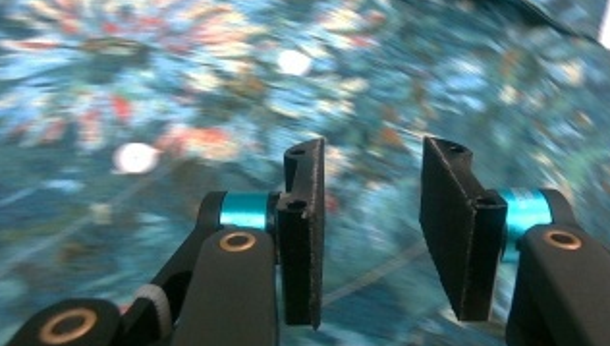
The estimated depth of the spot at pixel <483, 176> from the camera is 16.9 cm.
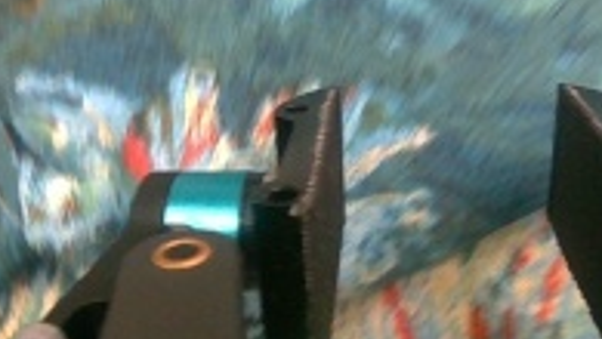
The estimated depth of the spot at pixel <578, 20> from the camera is 13.5 cm.
